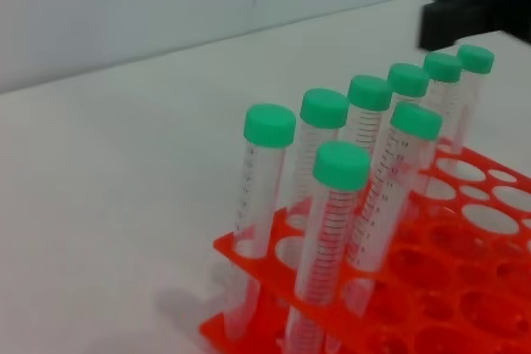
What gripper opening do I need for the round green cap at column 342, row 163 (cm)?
It's about 2.0 cm across.

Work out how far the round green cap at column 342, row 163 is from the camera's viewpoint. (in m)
About 0.276 m from the camera.

